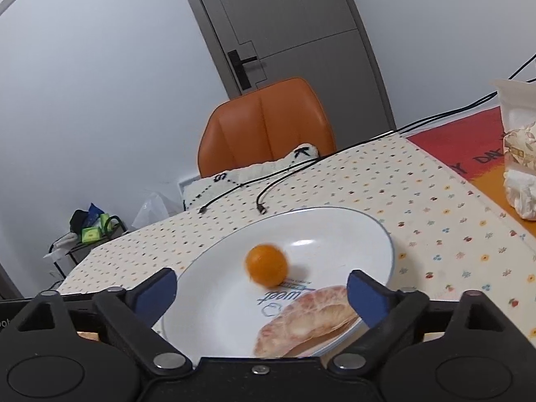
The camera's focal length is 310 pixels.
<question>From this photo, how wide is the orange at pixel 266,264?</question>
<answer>4.0cm</answer>
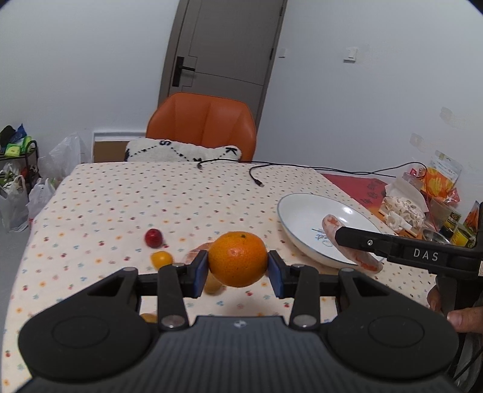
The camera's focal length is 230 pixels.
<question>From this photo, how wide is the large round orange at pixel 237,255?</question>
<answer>3.9cm</answer>
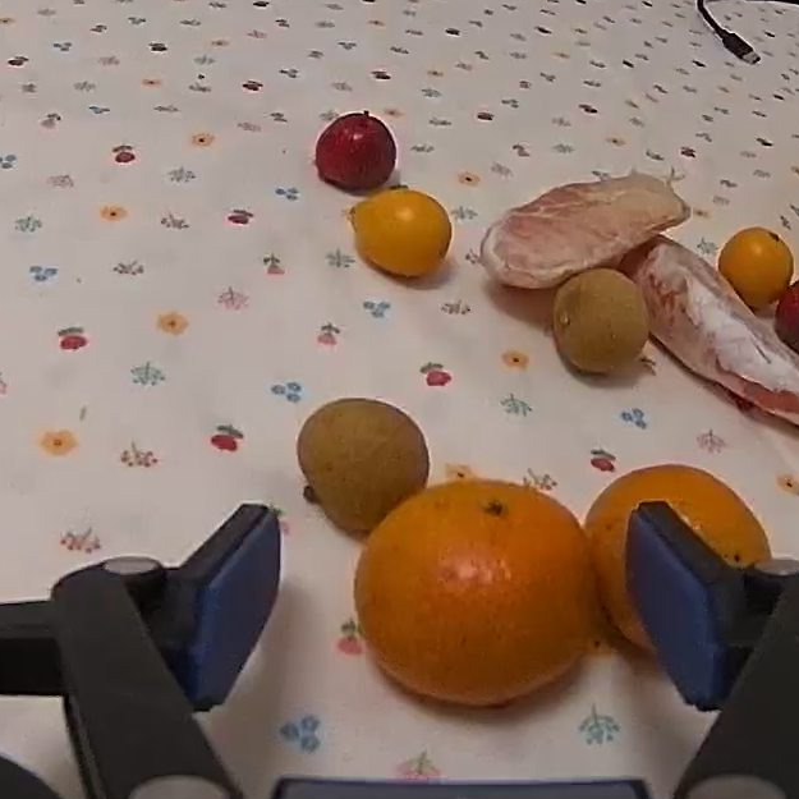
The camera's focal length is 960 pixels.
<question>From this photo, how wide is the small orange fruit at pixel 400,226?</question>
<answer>2.7cm</answer>
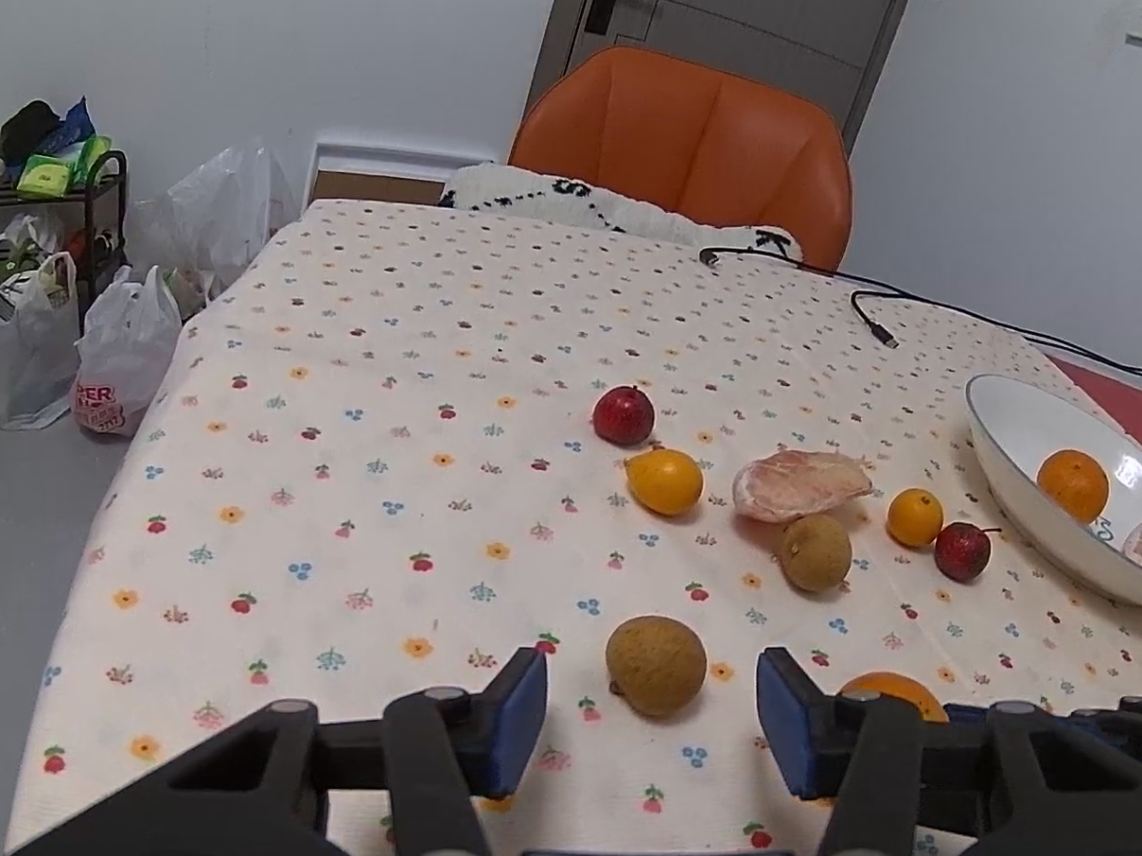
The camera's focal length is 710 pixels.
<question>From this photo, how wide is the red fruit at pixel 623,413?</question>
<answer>2.6cm</answer>
